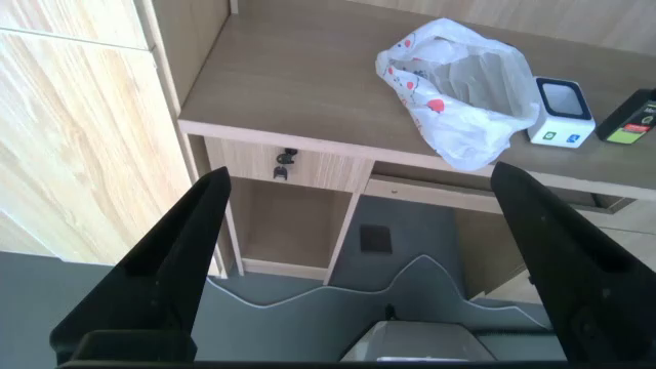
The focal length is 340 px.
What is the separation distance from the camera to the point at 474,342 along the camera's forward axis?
2.888ft

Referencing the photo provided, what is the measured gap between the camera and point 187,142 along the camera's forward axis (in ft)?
1.825

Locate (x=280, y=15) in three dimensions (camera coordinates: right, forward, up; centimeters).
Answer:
(-10.0, 71.2, 37.9)

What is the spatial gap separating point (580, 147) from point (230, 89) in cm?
64.5

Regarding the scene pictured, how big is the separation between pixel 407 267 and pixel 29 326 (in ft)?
3.800

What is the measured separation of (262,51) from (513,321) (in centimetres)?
112.8

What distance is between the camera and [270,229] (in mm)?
1058

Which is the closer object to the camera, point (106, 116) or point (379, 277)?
point (106, 116)

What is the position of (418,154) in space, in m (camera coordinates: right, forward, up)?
(0.147, 0.538, 0.062)

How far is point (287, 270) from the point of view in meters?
1.050

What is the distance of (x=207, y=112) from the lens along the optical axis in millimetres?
523

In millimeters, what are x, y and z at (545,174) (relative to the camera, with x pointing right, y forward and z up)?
(372, 565, 31)

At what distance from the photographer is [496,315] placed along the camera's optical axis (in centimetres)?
111.8

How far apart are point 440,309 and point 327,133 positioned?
83.3 cm

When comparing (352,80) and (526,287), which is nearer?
(352,80)

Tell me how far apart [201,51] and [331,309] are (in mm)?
825

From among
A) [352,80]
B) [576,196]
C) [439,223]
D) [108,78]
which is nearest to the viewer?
[108,78]

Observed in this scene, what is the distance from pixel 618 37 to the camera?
80.1 centimetres

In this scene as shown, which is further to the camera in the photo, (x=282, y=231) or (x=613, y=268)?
(x=282, y=231)

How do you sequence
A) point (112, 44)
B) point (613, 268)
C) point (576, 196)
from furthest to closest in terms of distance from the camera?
point (576, 196), point (112, 44), point (613, 268)

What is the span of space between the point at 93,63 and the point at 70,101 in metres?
0.101

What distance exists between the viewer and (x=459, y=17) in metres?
0.793

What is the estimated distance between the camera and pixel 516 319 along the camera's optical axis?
44.04 inches
